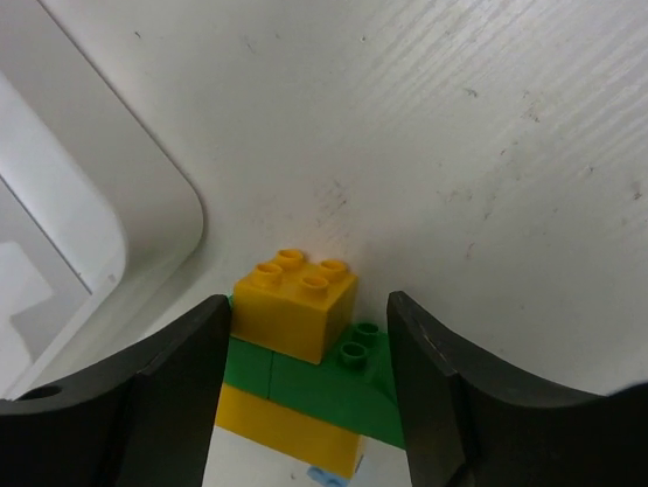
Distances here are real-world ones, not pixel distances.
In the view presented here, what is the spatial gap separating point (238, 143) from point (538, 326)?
119mm

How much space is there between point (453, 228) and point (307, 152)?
0.055 m

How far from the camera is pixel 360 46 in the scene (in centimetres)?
14.4

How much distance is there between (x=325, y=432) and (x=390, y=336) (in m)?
0.037

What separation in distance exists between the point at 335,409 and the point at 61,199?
152mm

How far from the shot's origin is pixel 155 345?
99 mm

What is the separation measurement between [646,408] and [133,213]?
0.459 feet

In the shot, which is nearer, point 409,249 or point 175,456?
point 175,456

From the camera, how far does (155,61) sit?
0.559 ft

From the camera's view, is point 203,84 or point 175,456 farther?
point 203,84

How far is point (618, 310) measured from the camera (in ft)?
0.449

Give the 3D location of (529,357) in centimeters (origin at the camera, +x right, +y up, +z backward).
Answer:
(6.7, -3.7, -15.0)

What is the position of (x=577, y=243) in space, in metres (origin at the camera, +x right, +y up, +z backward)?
(0.075, 0.000, -0.136)

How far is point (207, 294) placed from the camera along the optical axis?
19.1 cm

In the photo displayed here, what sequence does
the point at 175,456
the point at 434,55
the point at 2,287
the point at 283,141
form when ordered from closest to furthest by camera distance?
the point at 175,456 < the point at 434,55 < the point at 283,141 < the point at 2,287

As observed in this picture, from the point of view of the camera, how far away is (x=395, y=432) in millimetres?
135

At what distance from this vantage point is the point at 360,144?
152 millimetres

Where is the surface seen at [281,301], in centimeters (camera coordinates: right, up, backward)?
(-1.2, -1.7, -13.8)

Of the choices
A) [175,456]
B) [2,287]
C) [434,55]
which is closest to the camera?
[175,456]

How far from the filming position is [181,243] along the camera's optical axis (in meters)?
0.168

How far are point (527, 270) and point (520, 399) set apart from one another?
89mm

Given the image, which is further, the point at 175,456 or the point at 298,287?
the point at 298,287

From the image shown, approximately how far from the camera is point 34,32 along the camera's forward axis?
16.5 cm
